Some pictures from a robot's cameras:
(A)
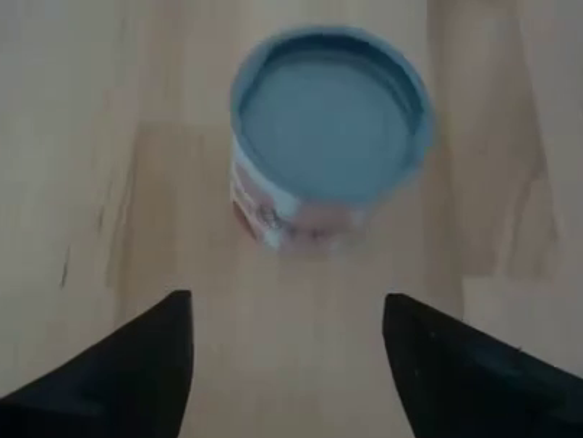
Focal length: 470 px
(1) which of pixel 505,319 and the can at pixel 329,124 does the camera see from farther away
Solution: Pixel 505,319
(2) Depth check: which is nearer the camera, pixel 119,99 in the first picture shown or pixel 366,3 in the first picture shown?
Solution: Pixel 119,99 in the first picture shown
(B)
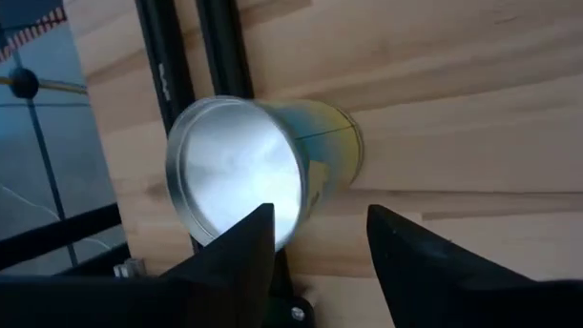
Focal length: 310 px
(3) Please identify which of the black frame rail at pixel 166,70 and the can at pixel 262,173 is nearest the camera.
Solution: The can
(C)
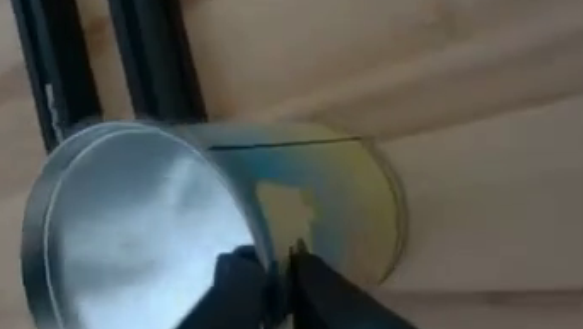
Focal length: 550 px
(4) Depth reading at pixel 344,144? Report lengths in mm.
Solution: 179 mm
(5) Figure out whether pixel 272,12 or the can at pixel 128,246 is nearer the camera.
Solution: The can at pixel 128,246
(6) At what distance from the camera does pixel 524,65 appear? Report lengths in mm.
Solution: 166 mm
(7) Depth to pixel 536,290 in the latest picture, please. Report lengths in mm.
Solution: 170 mm
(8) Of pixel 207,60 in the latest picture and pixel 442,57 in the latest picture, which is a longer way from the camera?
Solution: Pixel 207,60 in the latest picture
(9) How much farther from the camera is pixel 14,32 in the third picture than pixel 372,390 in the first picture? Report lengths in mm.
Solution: 68 mm
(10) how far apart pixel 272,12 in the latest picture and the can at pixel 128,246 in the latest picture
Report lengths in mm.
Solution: 107 mm
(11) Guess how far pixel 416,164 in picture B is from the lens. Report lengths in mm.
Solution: 186 mm
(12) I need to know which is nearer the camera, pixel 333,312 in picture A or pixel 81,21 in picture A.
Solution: Pixel 333,312 in picture A
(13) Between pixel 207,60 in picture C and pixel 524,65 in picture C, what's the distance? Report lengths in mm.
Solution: 108 mm
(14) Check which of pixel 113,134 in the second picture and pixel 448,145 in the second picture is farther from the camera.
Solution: Pixel 113,134 in the second picture
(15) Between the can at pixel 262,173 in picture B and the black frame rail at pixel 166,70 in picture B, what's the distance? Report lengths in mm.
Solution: 158 mm
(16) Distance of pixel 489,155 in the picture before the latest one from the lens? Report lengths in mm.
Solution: 168 mm
